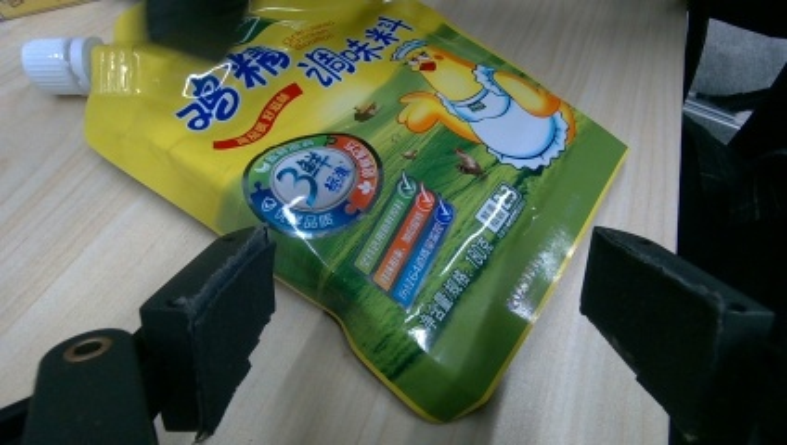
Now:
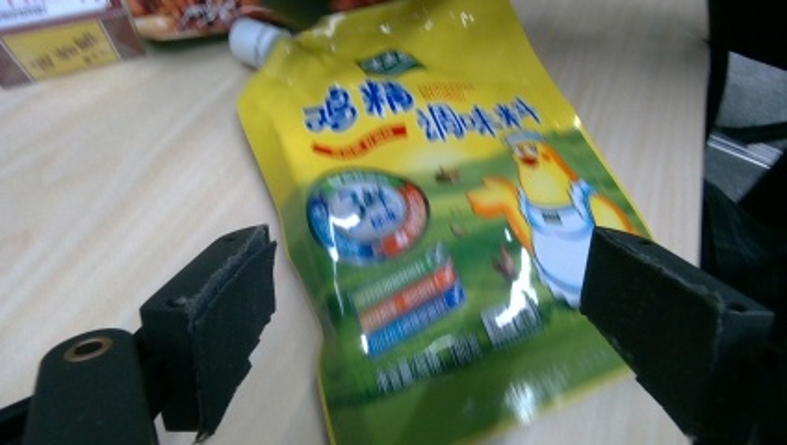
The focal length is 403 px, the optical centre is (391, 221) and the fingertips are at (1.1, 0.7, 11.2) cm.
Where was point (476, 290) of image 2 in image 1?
[457, 197]
